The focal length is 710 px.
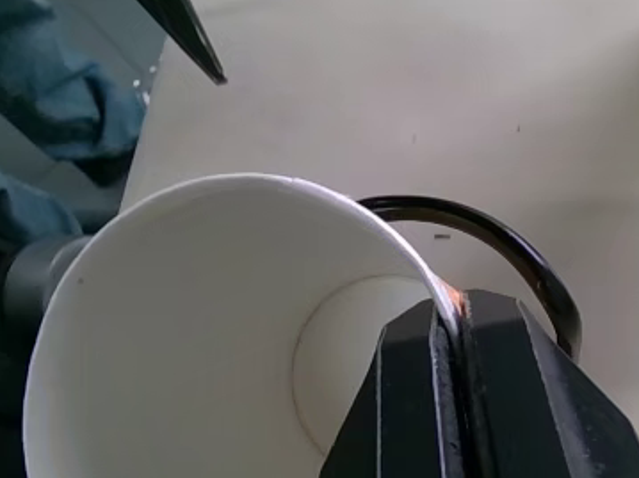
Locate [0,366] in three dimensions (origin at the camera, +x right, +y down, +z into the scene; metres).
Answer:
(-0.187, 0.076, 0.430)

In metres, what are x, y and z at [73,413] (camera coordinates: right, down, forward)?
(-0.039, 0.028, 0.116)

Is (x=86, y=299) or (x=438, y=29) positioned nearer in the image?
(x=86, y=299)

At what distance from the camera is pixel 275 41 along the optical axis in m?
0.37

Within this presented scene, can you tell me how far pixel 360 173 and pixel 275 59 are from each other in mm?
84

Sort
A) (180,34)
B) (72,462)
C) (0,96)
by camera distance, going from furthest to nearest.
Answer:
(0,96) → (180,34) → (72,462)

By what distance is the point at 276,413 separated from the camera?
6.40 inches

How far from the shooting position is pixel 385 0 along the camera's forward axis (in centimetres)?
36.4

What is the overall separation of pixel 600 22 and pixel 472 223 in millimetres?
215

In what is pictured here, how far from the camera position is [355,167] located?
323mm

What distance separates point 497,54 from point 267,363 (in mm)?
228

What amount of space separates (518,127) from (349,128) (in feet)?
0.26

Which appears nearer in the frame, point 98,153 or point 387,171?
point 387,171

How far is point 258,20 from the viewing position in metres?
0.38

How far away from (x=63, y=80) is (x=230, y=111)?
24.93 inches

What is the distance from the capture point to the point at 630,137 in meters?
0.30

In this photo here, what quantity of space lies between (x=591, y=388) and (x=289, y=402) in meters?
0.11

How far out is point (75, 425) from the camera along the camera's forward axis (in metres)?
0.12

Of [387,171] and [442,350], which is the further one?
[387,171]

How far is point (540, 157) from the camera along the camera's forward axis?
0.30m

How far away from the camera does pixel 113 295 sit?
117 mm

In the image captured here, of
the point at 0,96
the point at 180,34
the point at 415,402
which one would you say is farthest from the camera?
the point at 0,96

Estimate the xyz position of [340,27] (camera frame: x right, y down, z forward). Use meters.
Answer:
(0.012, -0.107, 0.363)
